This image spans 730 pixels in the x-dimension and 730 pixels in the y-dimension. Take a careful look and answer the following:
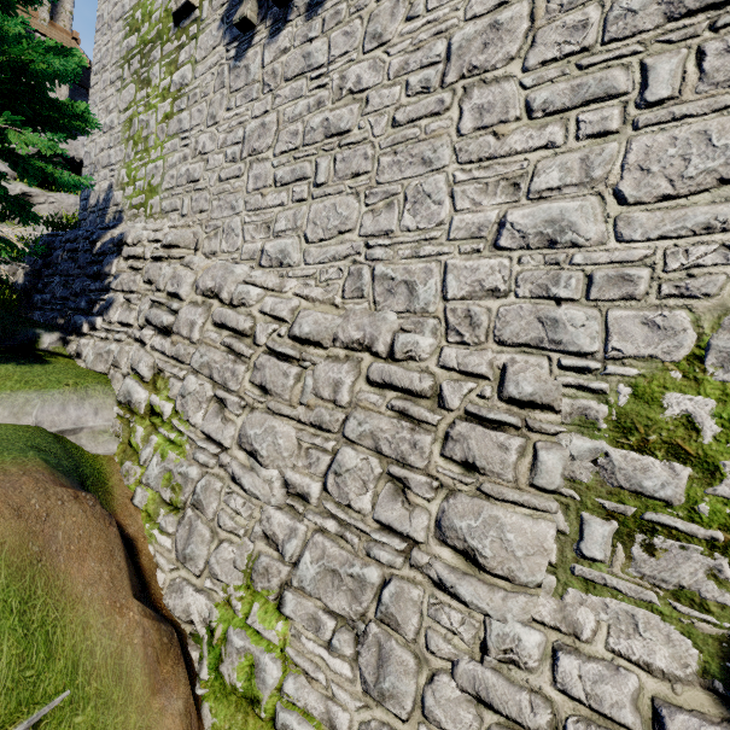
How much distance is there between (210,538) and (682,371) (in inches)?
198

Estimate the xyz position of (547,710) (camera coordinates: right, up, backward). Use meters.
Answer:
(1.33, -2.53, -2.80)

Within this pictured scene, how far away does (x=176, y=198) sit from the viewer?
7381 mm

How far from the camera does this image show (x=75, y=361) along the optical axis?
7686 mm

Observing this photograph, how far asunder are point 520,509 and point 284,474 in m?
2.56

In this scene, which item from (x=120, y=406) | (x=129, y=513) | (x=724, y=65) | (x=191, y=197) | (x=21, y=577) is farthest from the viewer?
(x=191, y=197)

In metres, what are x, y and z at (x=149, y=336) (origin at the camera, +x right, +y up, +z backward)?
(-3.55, 0.47, -6.29)

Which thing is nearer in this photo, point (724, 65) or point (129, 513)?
point (724, 65)

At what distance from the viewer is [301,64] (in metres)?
5.43

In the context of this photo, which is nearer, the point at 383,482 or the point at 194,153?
the point at 383,482

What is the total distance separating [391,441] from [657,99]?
346 cm

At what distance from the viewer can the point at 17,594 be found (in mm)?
3260

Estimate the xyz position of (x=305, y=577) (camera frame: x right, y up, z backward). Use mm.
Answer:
(-612, -2191, -3929)

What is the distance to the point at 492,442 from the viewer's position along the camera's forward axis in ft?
10.9

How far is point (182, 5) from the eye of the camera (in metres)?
7.38

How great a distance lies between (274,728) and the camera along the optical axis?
372 centimetres

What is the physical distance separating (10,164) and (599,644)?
9.04 m

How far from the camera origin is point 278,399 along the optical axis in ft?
15.1

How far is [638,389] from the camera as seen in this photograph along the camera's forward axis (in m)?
2.92

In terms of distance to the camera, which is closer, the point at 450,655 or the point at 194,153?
the point at 450,655

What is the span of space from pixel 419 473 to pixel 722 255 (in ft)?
9.17

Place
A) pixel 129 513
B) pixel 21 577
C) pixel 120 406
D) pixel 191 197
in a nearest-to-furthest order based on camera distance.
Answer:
pixel 21 577
pixel 129 513
pixel 120 406
pixel 191 197

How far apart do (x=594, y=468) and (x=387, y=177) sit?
359 centimetres
